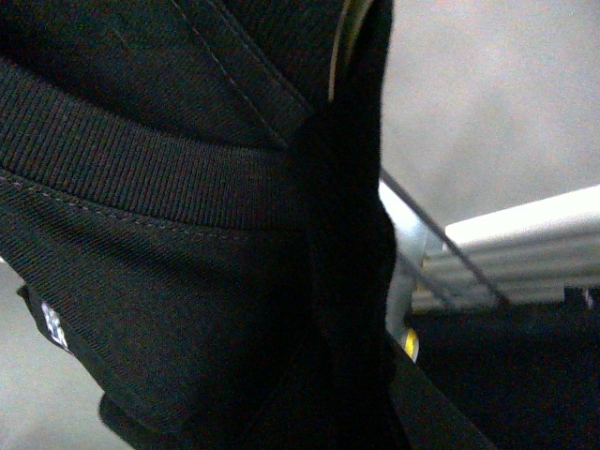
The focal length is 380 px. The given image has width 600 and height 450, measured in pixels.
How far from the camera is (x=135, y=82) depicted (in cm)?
9.4

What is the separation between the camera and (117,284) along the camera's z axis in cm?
9.4

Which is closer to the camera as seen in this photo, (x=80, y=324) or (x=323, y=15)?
(x=323, y=15)

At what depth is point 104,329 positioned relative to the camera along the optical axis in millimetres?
95

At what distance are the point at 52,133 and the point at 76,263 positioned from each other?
33 millimetres

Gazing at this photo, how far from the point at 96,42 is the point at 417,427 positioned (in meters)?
0.111

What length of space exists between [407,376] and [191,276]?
55mm

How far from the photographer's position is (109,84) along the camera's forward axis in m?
0.094

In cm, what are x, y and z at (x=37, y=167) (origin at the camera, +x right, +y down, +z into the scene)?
(-6.3, -1.5, 8.8)

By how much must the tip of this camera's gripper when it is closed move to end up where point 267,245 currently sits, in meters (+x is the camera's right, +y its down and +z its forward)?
(-0.018, -0.015, -0.007)

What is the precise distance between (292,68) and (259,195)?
0.104 ft

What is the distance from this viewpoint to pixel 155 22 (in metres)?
0.090

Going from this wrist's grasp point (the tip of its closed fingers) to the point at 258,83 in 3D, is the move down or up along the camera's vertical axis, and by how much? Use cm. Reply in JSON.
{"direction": "up", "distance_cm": 5.1}

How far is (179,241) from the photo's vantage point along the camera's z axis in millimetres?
92

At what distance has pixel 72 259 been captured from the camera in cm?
9.4

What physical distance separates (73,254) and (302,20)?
7.7 cm

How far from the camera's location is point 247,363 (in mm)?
93

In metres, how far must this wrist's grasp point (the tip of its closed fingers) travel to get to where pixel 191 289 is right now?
0.038

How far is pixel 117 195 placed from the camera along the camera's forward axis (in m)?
0.091

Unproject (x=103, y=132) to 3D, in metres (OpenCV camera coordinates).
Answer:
(-0.049, -0.024, 0.093)

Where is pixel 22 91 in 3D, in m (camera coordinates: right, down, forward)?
(-0.067, -0.034, 0.090)

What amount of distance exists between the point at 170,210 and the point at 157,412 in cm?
5.1
